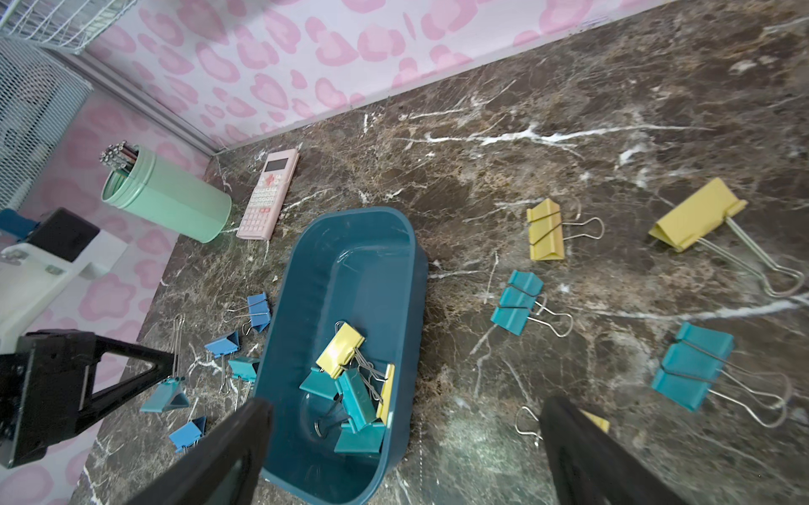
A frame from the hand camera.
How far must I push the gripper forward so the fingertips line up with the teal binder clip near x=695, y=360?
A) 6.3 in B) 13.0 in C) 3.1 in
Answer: C
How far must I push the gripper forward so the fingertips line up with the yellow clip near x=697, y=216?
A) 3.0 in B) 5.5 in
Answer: B
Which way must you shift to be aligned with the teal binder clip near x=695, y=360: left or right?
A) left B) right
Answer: B
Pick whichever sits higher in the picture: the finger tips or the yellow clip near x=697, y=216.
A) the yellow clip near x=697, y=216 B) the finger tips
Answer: A
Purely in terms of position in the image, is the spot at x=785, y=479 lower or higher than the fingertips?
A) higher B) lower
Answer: B
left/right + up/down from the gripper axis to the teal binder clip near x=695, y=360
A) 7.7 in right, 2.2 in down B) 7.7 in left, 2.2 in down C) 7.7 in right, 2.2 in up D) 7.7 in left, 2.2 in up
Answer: A
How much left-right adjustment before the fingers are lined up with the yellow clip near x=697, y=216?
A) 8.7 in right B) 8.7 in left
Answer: A
